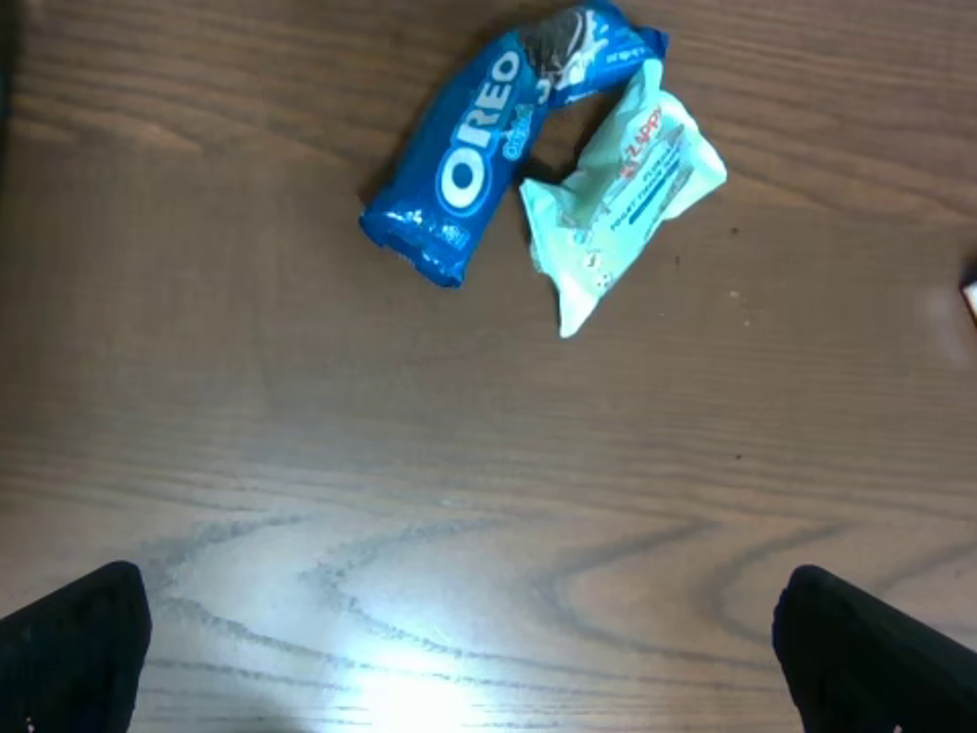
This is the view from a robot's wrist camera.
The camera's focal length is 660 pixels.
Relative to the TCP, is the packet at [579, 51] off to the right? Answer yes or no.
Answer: Yes
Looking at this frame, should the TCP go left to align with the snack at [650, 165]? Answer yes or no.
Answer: No
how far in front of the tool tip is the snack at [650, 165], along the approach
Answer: 25.3 centimetres
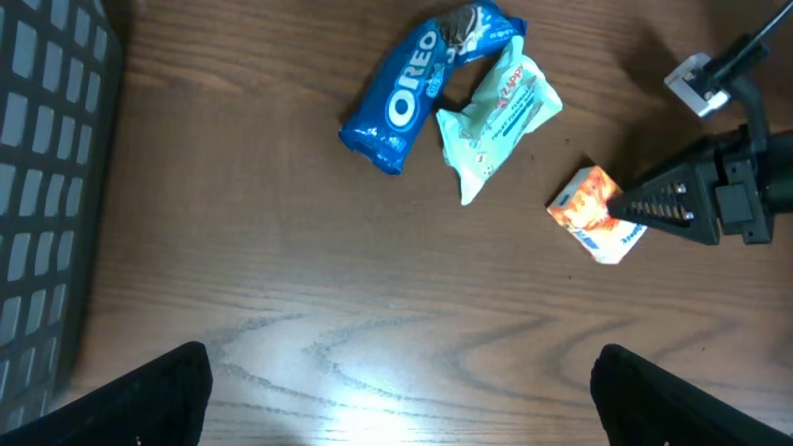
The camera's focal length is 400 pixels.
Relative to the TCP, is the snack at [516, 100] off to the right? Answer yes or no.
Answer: Yes
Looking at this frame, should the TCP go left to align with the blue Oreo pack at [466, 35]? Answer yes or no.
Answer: No
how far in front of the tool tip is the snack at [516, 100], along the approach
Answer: 26.0 centimetres
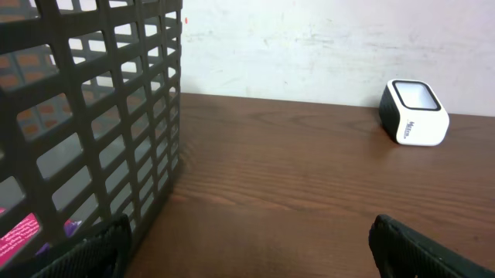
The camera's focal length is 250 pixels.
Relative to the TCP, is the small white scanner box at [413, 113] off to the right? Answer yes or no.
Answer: Yes
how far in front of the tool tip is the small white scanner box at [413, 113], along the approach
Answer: 33.5 centimetres
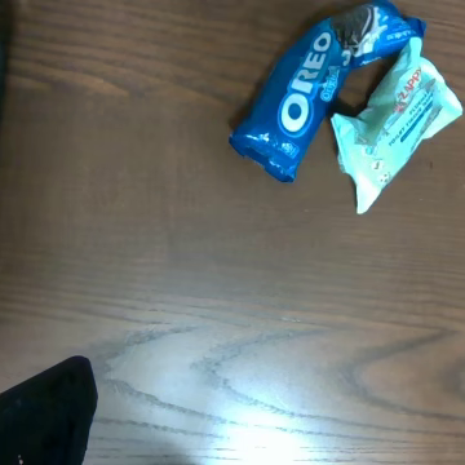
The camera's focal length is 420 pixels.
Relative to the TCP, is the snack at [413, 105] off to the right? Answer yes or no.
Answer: Yes
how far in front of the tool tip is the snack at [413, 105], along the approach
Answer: 25.3 centimetres
